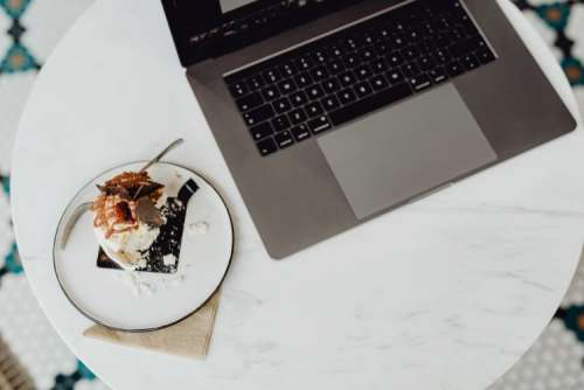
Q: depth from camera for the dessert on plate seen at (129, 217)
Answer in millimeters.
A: Around 819 mm.
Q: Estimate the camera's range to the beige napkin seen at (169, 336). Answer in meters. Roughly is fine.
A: Depth: 0.84 m.
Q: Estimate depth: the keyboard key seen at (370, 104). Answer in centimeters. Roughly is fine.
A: That's 91 cm.
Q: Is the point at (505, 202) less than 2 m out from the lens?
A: Yep.
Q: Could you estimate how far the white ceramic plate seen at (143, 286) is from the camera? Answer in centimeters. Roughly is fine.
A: The camera is 85 cm from the white ceramic plate seen at (143, 286).
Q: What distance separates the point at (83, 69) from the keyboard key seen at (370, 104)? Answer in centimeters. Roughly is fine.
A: Close to 33 cm.
